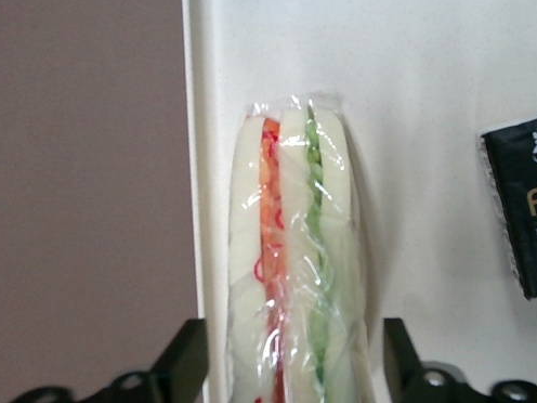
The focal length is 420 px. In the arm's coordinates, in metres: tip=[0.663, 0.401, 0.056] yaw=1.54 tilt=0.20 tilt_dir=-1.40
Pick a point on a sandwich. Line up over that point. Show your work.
Sandwich: at (296, 286)
Spot straight below the gripper: (298, 331)
Error right in the image ≈ -0.001 m
Error up in the image ≈ 0.016 m
Image right, in the arm's axes = (cos(yaw), sin(yaw)) = (cos(1.54), sin(1.54)) = (0.031, 1.000)
Image up, in the arm's axes = (-sin(yaw), cos(yaw)) = (-1.000, 0.031)
Move = error right · image right + error up · image up = -0.001 · (0.031, 1.000) + 0.016 · (-1.000, 0.031) = (-0.016, -0.001) m
New position = tip + move = (0.663, 0.401) + (-0.016, -0.001) = (0.647, 0.400) m
Distance to move = √((-0.016)² + (-0.001)²) = 0.016 m
Lined up already (within 0.02 m)? 0.016 < 0.02, so yes
